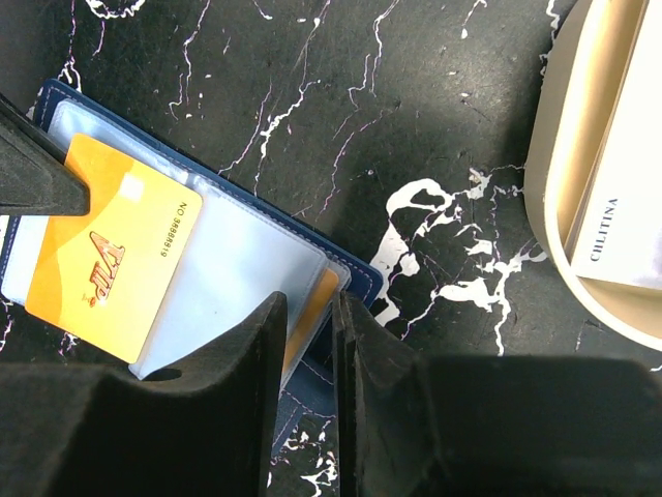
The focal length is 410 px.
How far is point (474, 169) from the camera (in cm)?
13.4
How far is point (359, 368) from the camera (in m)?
0.077
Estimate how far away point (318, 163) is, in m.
0.147
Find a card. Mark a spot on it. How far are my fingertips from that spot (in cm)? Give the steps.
Where the fingertips would meet: at (309, 298), depth ~ 14.9 cm
Card: at (107, 263), depth ~ 16.7 cm
Forward = object depth - fingertip depth = 16.7 - 14.9 = 1.8 cm
Right of the fingertips ~ -8.5 cm
Down from the fingertips ~ -1.2 cm
Distance = sqrt(forward**2 + right**2 + down**2) = sqrt(1.8**2 + (-8.5)**2 + (-1.2)**2) = 8.8 cm
